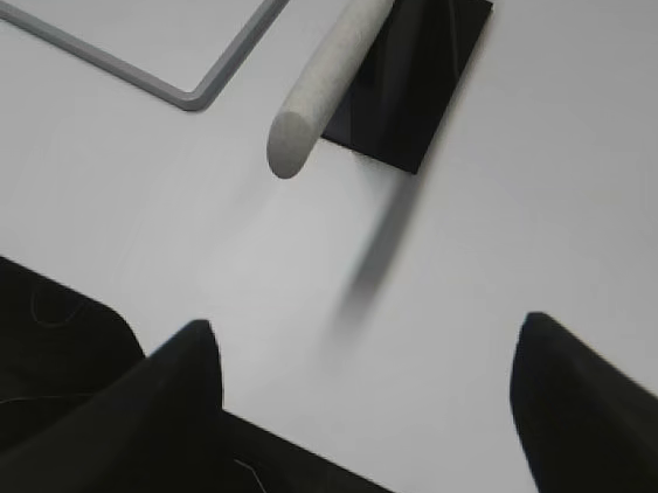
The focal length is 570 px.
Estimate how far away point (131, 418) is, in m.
0.081
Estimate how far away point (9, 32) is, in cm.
41.5
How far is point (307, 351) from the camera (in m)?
0.345
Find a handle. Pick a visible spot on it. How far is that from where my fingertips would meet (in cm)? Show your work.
Where the fingertips would meet: at (370, 363), depth: about 12.1 cm
Handle: at (316, 96), depth: about 23.0 cm
Forward = object depth - fingertip depth = 23.0 - 12.1 = 10.9 cm
Right of the fingertips: about -2.3 cm
Down from the fingertips: about -8.5 cm
Straight-line distance = sqrt(forward^2 + right^2 + down^2) = sqrt(10.9^2 + (-2.3)^2 + (-8.5)^2) = 14.0 cm
